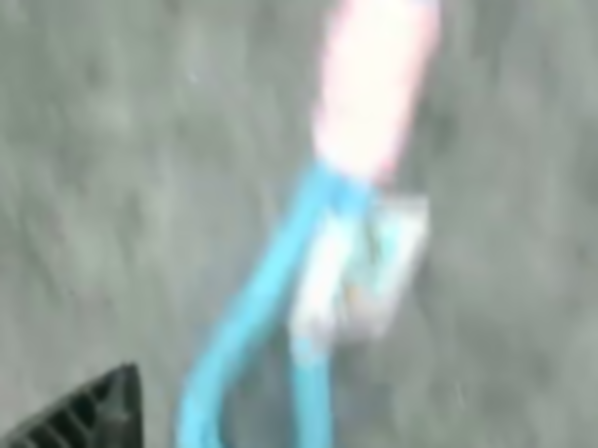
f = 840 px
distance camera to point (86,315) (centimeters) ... 19
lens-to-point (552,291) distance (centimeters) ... 21
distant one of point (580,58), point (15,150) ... point (580,58)
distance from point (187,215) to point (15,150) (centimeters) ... 4
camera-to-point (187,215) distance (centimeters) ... 19
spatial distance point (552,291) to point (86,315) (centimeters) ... 11
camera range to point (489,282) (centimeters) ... 21
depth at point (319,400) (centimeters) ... 20
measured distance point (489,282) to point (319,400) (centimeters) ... 5
